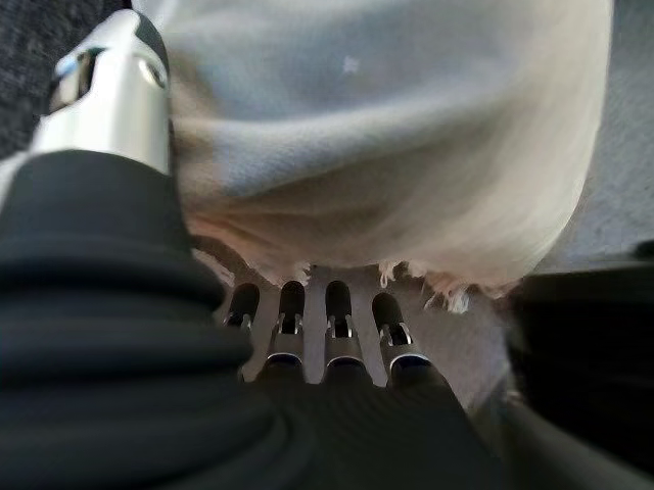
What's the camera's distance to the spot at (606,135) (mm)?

309 mm

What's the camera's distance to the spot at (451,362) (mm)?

401 mm

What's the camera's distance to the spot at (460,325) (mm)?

392 mm

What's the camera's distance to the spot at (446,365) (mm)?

405 mm

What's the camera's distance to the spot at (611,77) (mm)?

303 mm

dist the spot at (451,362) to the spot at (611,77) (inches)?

14.4 in

